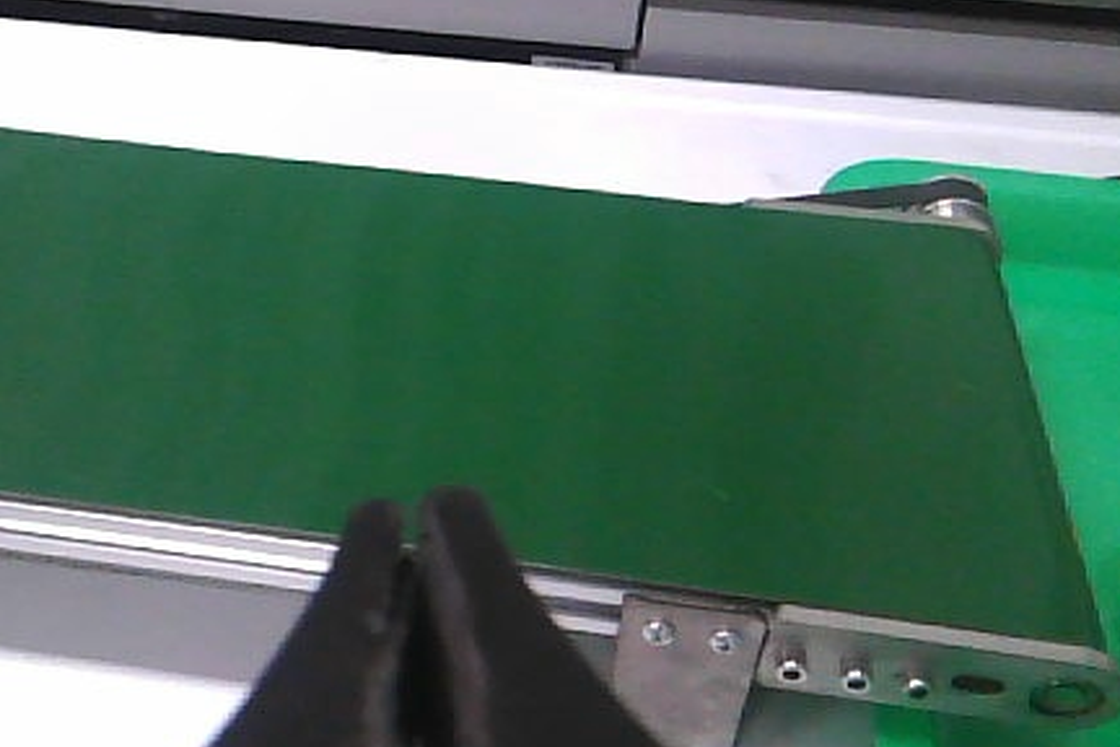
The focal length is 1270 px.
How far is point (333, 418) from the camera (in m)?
0.342
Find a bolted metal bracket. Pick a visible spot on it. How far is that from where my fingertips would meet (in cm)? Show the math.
Where the fingertips would meet: pixel (436, 597), depth ≈ 11.7 cm
Bolted metal bracket: pixel (685, 654), depth ≈ 31.2 cm
Forward = object depth - fingertip depth = 31.2 - 11.7 = 19.5 cm
Right of the fingertips ≈ 6.5 cm
Down from the fingertips ≈ 6.7 cm
Straight-line distance = √(forward² + right² + down²) = √(19.5² + 6.5² + 6.7²) = 21.6 cm
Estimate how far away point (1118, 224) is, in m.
0.475
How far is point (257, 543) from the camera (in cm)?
31.6
